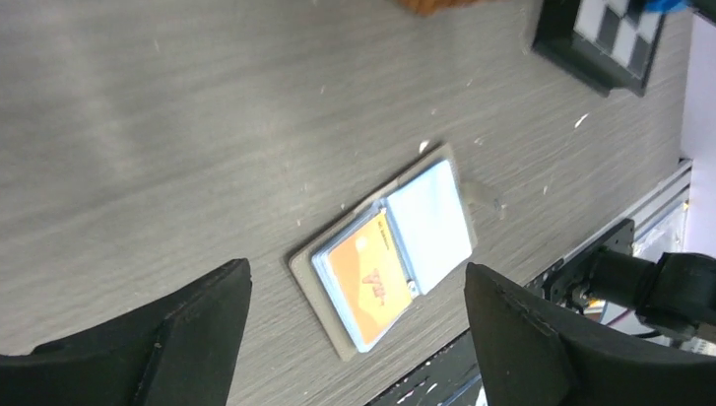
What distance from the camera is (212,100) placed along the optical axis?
0.766ft

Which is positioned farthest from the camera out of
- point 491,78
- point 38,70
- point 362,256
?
point 491,78

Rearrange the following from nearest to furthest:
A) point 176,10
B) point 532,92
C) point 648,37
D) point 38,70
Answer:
point 38,70, point 176,10, point 532,92, point 648,37

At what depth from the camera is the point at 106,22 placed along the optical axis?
200 millimetres

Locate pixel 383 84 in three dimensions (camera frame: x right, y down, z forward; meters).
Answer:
(0.018, -0.082, 0.297)

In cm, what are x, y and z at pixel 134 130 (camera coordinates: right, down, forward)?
(-11.2, -3.6, 21.4)

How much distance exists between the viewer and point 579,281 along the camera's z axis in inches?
19.99

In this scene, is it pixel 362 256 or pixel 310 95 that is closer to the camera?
pixel 310 95

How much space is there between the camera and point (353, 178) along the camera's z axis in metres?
0.297

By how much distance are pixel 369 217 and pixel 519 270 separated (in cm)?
22.4

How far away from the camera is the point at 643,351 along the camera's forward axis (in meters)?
0.065

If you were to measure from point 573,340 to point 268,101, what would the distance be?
0.216 metres

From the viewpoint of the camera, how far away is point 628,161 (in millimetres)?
541

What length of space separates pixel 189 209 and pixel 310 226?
79 mm

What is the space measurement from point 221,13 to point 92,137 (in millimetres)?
91

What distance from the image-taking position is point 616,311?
0.583 metres

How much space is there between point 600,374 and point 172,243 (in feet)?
0.727

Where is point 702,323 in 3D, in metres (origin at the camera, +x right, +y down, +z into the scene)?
(0.338, 0.118, 0.406)

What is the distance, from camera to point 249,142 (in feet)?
0.819

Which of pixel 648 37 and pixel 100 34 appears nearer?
pixel 100 34

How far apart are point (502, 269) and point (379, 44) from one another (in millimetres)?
257

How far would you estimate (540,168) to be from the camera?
1.401 feet

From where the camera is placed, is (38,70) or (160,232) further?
(160,232)
